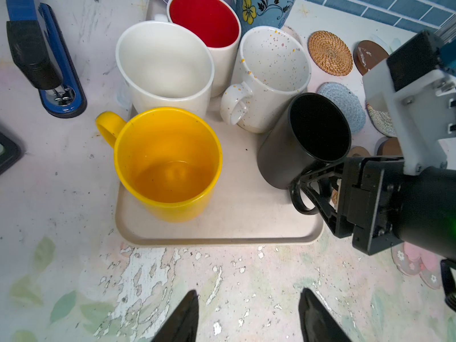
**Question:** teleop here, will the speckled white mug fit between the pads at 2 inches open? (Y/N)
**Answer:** N

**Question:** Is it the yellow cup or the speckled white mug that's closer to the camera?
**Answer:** yellow cup

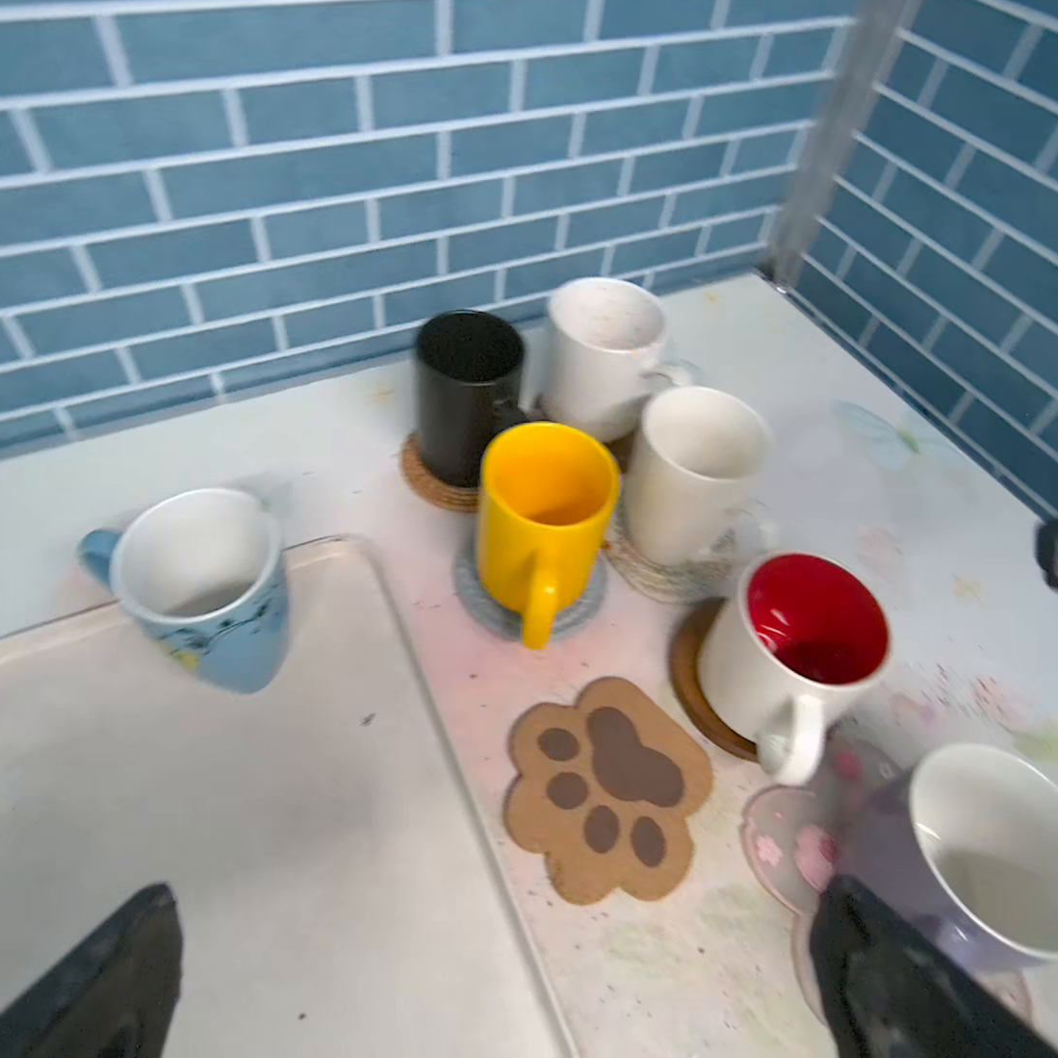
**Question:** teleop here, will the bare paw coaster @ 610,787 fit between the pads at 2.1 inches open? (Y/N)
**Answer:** N

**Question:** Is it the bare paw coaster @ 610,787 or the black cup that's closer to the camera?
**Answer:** bare paw coaster

